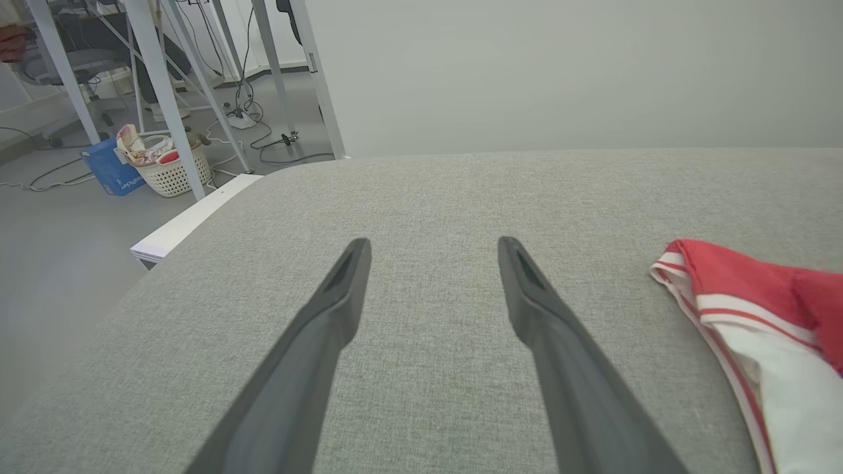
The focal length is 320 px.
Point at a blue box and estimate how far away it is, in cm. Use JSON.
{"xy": [115, 173], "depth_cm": 125.9}
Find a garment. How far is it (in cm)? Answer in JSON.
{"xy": [83, 31], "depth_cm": 178.4}
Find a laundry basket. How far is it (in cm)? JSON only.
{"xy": [165, 176], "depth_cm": 119.0}
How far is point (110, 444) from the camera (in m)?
0.172
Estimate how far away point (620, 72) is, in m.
0.514
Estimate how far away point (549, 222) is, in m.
0.267
